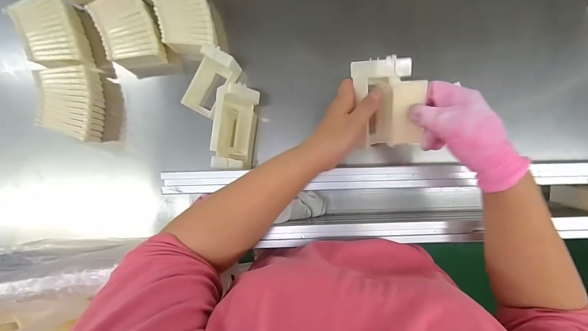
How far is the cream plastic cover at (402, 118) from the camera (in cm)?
32.5
